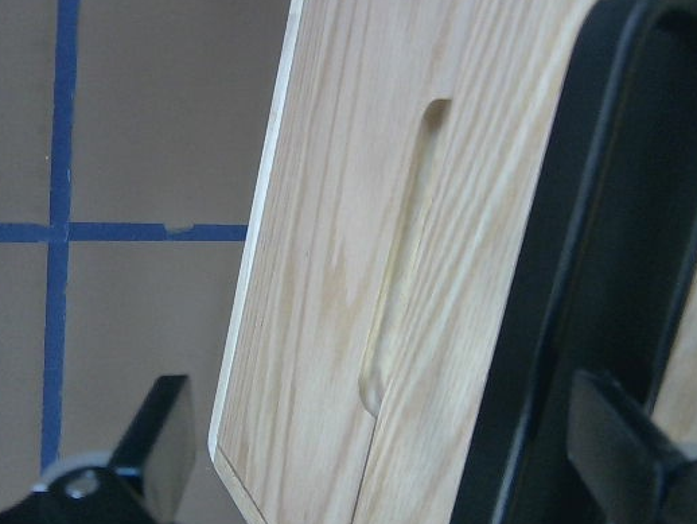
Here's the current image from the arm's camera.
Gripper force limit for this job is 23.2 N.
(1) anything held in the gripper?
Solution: Nothing held
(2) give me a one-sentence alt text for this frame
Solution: Wrist camera view of a pale wooden board with a long rounded groove, next to a black tray-like object and a grey surface marked with blue lines.
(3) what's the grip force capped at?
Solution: It's capped at 23.2 N.
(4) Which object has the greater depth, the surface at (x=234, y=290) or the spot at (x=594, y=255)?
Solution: The surface at (x=234, y=290).
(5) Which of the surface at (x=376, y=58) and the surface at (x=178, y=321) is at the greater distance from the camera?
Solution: The surface at (x=178, y=321).
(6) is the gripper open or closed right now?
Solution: It's open, with the two fingers well apart.
